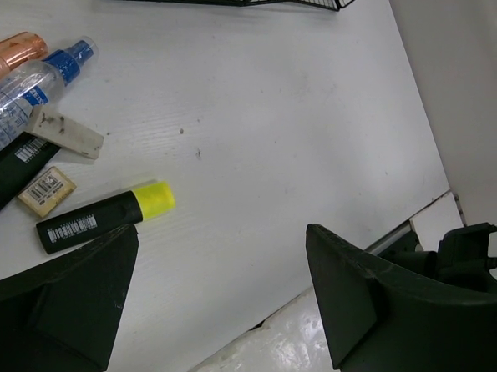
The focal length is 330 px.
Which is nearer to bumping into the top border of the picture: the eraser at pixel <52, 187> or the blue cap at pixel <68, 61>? the blue cap
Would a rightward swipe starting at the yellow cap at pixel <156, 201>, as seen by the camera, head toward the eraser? no
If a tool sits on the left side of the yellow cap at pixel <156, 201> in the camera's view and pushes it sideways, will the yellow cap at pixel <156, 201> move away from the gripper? no
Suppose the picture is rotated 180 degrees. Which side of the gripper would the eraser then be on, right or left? right
